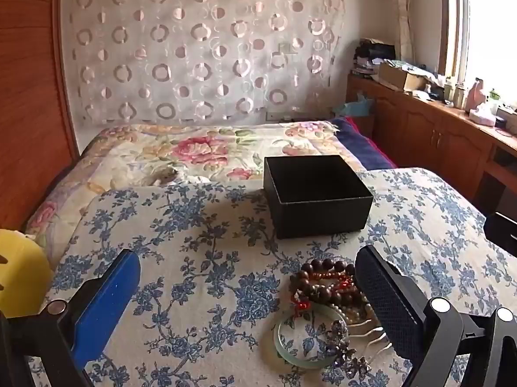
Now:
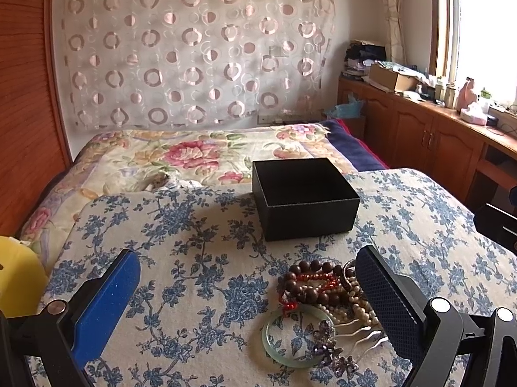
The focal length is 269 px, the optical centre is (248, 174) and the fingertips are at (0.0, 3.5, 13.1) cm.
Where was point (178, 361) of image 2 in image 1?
[187, 361]
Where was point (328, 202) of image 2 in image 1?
[341, 200]
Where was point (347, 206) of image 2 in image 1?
[360, 205]
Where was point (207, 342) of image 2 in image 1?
[218, 342]
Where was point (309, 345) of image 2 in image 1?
[321, 346]
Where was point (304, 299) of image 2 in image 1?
[317, 298]
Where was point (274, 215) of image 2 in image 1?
[286, 213]
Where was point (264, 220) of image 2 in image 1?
[276, 217]
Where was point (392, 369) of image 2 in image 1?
[404, 371]
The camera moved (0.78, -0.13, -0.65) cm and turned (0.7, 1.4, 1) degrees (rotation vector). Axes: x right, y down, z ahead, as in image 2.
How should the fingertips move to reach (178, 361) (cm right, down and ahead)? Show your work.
Match in image 1: (187, 361)
Lens distortion: too large to triangulate
Estimated depth ≈ 19.4 cm
Right of the camera ≈ -6.4 cm
Down from the camera ≈ 17.0 cm
From the fingertips = (right, down, depth) − fingertips = (-6.4, 17.0, 19.4) − (0.0, 3.5, 13.1) = (-6.4, 13.5, 6.3) cm
Between the fingers? no
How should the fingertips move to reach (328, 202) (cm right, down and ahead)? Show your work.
Match in image 1: (341, 200)
Lens distortion: small
Without the rotation = (341, 200) rotated by (-0.7, -1.4, -1) degrees = (334, 202)
Parallax in x = 334 − 328 = 6 px, too small to triangulate
Estimated depth ≈ 32.4 cm
Right of the camera ≈ 10.0 cm
Down from the camera ≈ 3.5 cm
From the fingertips = (right, down, depth) − fingertips = (10.0, 3.5, 32.4) − (0.0, 3.5, 13.1) = (10.0, 0.0, 19.3) cm
Between the fingers? no
